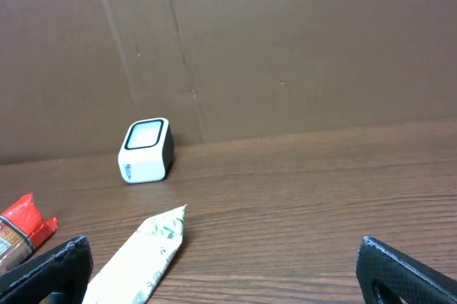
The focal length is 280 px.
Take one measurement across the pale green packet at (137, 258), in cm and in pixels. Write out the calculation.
Actual size: about 5.6 cm
Edges: (122, 245), (160, 277)
Apparent size = sqrt((160 - 122)^2 + (277 - 245)^2) = 50 px
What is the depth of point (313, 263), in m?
0.298
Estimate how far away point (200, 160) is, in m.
0.576
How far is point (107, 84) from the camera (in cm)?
63.3
